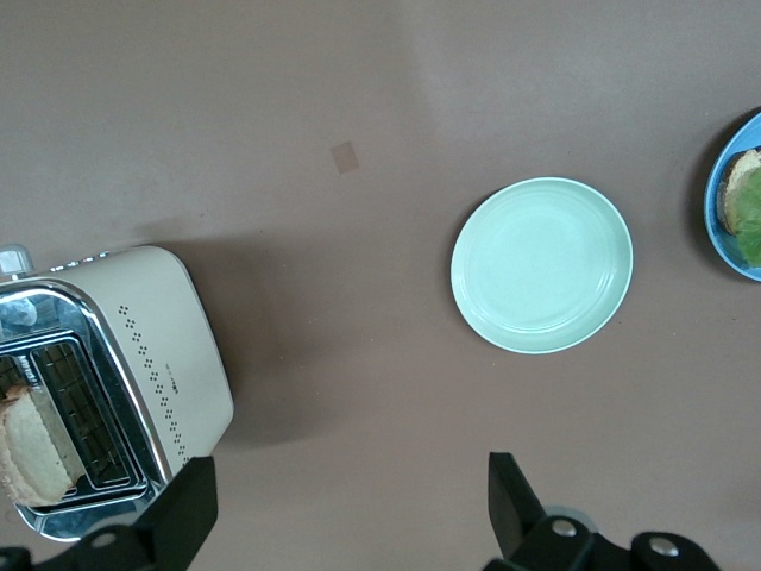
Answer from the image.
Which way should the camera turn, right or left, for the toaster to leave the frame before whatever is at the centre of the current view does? right
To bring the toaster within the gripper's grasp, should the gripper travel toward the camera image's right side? no
